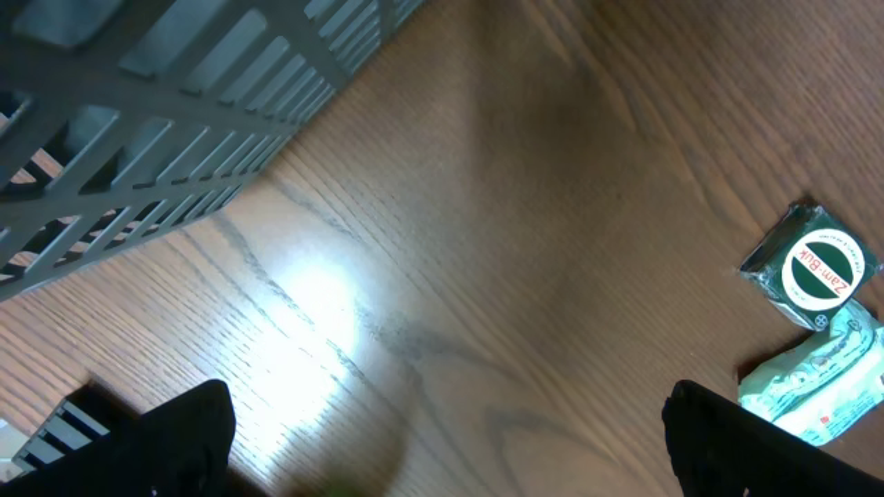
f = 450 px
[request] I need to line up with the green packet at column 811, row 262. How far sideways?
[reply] right 24.5 cm
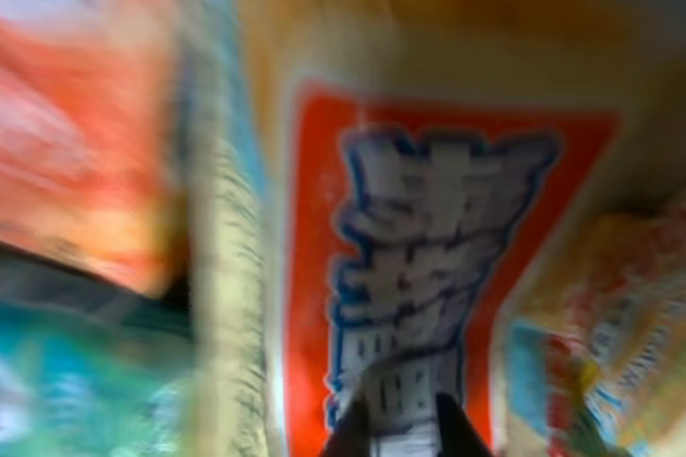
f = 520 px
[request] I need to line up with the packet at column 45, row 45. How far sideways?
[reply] left 5.7 cm
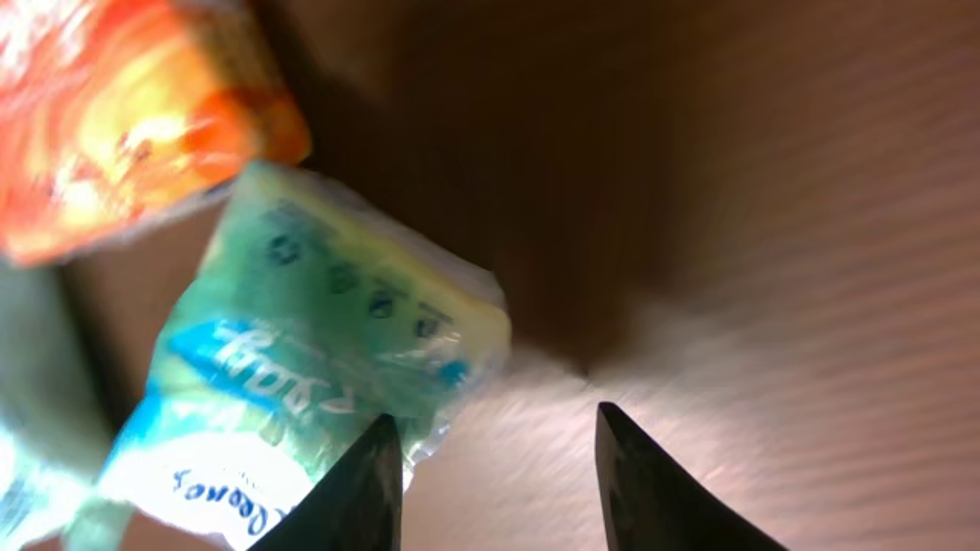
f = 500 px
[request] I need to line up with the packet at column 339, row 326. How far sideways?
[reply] left 2.5 cm
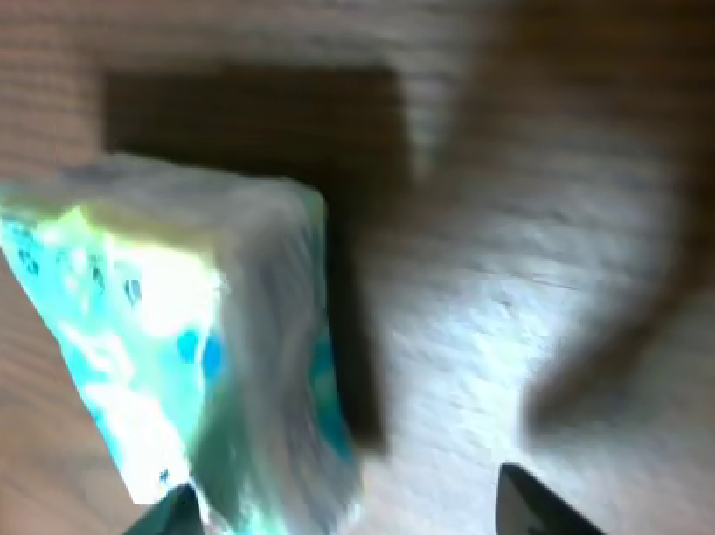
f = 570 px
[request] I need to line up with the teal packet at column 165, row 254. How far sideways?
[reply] left 2.1 cm
